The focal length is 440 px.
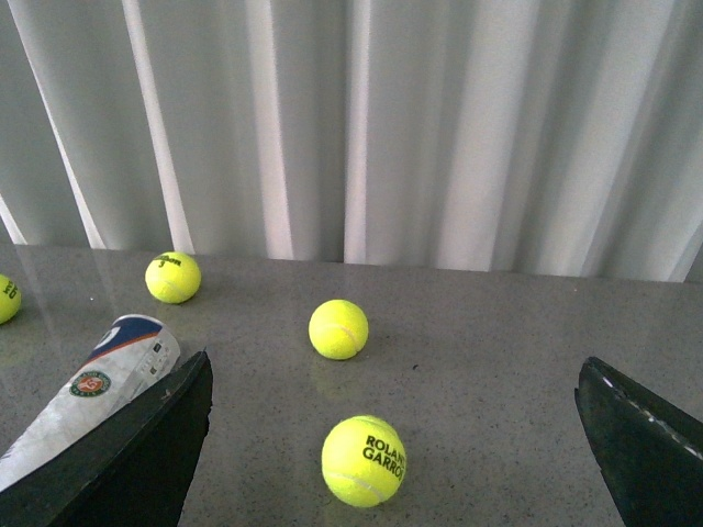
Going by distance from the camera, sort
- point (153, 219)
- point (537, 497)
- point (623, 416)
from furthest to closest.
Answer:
point (153, 219), point (537, 497), point (623, 416)

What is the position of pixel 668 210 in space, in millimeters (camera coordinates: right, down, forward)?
(477, -88, 654)

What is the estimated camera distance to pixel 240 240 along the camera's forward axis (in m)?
0.741

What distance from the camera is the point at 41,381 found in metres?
0.470

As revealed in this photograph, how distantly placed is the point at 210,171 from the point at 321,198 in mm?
172

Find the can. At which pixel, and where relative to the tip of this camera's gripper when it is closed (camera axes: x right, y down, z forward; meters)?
(99,390), offset (-0.226, 0.083, 0.274)

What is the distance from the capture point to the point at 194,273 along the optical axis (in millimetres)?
583

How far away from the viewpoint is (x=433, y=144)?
0.629m

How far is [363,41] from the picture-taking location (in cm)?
53.1

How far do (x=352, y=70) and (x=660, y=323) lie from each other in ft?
1.762

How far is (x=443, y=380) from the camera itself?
1.591 feet

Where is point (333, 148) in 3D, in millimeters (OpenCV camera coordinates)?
(-27, -175, 638)

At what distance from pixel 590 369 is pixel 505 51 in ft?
1.799

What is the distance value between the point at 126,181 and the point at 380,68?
427 mm

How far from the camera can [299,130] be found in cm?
59.9

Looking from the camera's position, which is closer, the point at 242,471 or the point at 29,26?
the point at 242,471

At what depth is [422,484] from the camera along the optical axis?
37.6cm

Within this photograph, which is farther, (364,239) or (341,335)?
(364,239)
